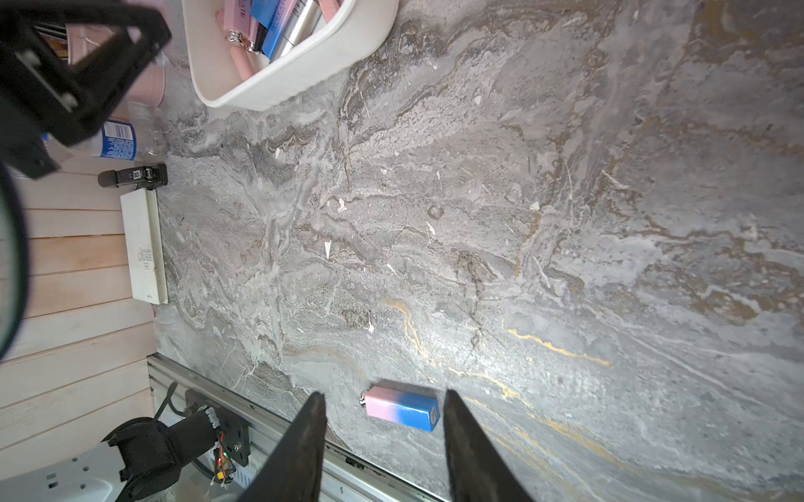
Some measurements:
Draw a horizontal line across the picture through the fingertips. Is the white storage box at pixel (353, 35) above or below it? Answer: Above
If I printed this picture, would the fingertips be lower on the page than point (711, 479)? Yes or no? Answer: No
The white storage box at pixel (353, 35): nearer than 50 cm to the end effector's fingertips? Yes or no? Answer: Yes
